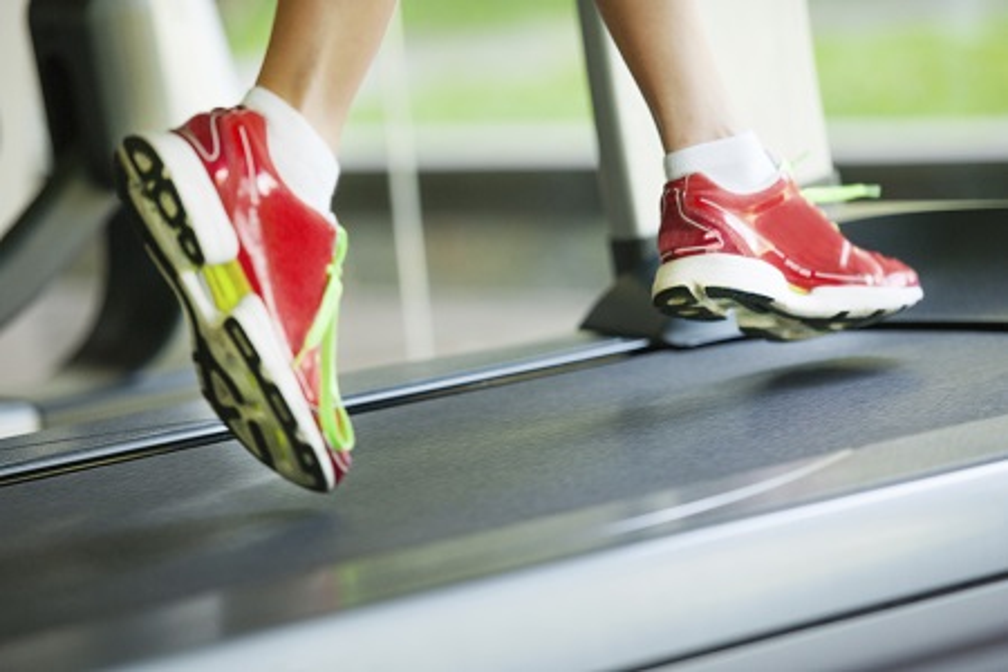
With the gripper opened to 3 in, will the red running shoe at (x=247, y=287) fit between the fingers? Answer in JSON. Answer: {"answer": false}
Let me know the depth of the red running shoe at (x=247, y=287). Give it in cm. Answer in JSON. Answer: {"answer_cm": 164.5}
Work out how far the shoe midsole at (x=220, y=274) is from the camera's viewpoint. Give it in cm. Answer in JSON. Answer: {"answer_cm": 164.6}
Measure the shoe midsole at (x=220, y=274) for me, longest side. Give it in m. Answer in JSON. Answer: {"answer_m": 0.241}
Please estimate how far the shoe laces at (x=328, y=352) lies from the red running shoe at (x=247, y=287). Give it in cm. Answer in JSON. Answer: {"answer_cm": 7.1}
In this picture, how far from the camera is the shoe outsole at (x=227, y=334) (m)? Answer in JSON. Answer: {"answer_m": 1.622}
